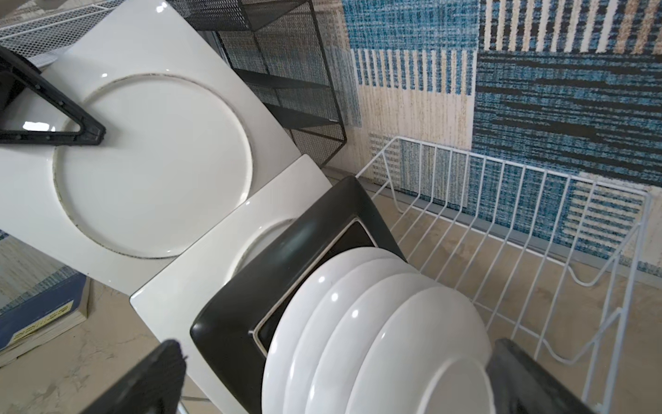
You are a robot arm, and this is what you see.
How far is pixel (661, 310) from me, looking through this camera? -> 0.366 m
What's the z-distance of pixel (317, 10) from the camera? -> 0.521 m
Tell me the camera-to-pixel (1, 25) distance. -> 0.510 m
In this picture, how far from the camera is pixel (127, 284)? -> 0.284 m
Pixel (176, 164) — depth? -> 0.290 m
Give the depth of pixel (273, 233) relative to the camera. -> 0.311 m
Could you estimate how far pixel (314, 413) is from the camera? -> 0.222 m
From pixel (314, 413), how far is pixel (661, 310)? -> 0.420 m
